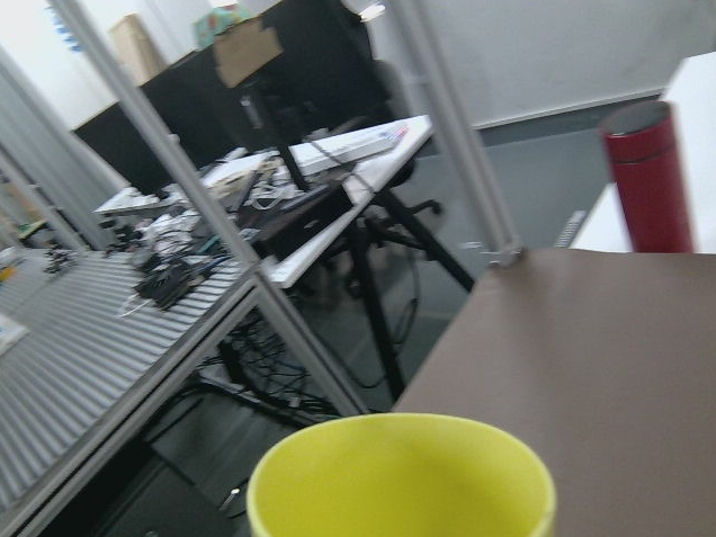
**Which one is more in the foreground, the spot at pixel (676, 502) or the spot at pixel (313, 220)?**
spot at pixel (676, 502)

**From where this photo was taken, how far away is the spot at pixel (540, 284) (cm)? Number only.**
58.1

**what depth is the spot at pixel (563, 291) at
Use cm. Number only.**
55.4

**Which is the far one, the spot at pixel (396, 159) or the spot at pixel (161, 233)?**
spot at pixel (161, 233)

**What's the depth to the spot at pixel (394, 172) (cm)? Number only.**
115.5

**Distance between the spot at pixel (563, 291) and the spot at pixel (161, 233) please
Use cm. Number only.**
119.3

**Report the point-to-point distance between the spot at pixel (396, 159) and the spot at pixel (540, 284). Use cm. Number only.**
65.1

